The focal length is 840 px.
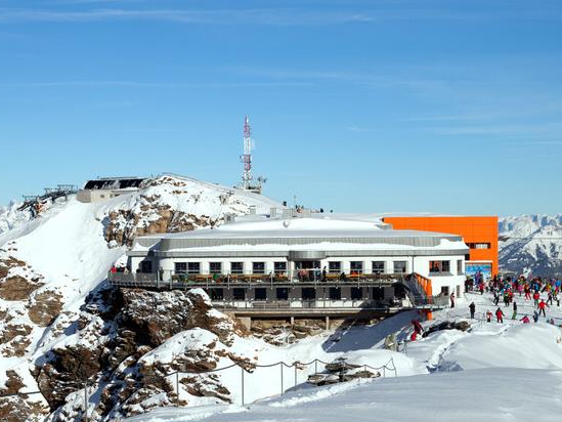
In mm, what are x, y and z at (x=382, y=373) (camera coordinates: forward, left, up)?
(39123, -4740, -7609)

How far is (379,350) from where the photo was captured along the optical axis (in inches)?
1771

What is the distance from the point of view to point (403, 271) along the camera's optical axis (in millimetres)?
75129

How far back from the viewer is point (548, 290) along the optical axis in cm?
7308

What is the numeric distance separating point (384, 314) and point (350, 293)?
3883mm

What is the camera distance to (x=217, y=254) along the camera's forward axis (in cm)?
7672

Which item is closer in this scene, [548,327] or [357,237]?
[548,327]

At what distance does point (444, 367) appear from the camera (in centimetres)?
3961

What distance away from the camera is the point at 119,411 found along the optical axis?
52955 mm

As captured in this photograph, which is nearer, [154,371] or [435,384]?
[435,384]

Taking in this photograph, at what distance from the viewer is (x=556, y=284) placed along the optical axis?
77993 millimetres

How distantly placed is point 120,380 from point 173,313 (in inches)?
385

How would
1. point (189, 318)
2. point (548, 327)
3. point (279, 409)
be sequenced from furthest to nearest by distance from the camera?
1. point (189, 318)
2. point (548, 327)
3. point (279, 409)

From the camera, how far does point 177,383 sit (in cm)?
4726

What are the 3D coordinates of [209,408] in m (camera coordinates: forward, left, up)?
(28.25, 2.44, -6.72)

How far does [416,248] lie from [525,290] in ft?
34.7

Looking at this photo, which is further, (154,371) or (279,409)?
(154,371)

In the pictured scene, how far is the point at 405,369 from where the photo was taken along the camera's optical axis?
40477mm

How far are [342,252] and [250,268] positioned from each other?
27.6 ft

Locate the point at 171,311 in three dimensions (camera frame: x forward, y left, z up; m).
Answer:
(70.65, 9.25, -8.57)

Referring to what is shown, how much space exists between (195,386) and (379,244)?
2862cm

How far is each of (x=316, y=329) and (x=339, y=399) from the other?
42820mm

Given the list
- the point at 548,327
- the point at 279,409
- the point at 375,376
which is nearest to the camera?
the point at 279,409
